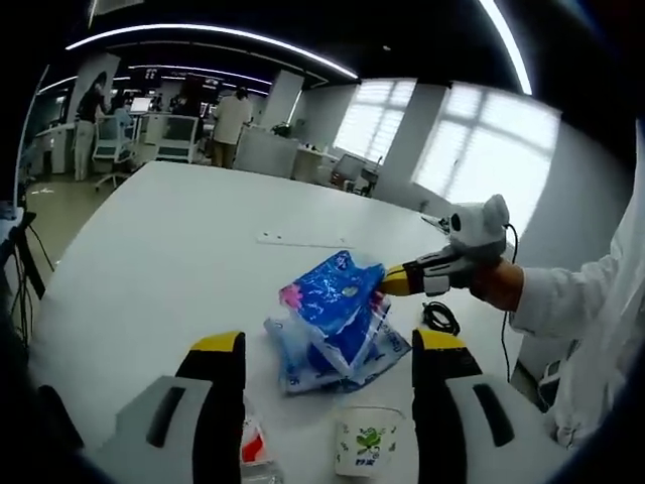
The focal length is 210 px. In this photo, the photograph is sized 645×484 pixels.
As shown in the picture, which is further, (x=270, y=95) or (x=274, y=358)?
(x=270, y=95)

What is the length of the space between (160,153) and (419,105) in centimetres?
361.2

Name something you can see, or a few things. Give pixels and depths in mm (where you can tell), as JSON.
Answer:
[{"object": "black cable", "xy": [439, 319]}, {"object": "small red-and-white wrapper", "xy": [253, 444]}, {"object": "loose plastic bag", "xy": [343, 363], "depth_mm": 168}, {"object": "paper cup", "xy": [365, 442]}]

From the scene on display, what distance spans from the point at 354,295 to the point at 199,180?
0.710 m

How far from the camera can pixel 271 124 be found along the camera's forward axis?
5055 mm

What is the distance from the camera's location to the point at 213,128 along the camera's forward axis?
2.173m

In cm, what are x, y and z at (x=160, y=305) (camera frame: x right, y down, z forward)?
(-24.0, 9.3, 22.2)

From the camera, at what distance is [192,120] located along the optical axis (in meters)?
1.675

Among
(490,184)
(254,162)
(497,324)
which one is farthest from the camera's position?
(490,184)

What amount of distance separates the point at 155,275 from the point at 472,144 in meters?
3.016

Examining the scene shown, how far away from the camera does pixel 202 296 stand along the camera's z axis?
274 mm

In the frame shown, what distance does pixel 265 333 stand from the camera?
269mm

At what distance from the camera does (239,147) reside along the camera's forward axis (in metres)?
1.402

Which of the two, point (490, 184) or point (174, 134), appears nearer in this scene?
point (174, 134)

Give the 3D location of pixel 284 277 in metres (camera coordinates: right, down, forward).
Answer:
(-0.084, 0.072, 0.393)

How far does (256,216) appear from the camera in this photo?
1.874ft

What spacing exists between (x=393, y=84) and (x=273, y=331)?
4.363m

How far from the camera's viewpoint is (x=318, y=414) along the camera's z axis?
7.31 inches
